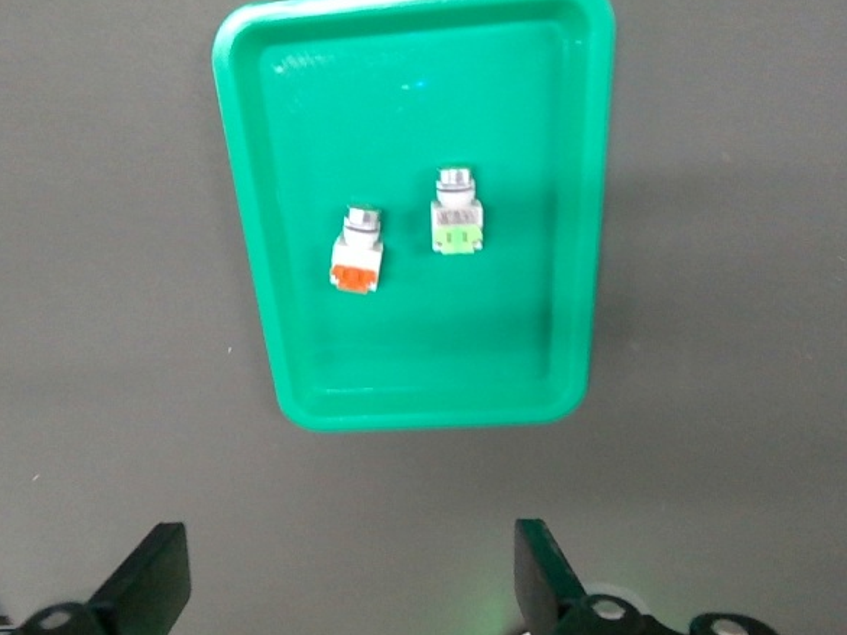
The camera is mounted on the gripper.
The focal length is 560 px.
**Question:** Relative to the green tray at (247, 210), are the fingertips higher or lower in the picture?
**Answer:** Lower

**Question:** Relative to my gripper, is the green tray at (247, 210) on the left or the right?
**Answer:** left

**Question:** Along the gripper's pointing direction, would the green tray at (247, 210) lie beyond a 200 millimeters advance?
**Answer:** Yep

